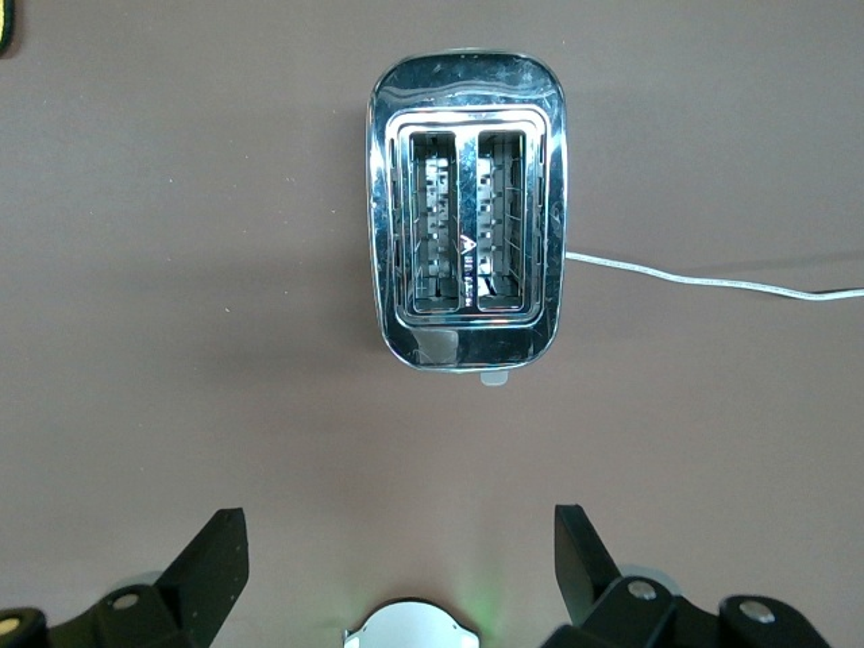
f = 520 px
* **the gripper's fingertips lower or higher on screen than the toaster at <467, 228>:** Lower.
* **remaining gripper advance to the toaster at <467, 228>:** 257 mm.
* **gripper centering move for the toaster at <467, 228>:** Right: 38 mm, then up: 106 mm.
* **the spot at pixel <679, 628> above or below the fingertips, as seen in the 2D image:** Below.
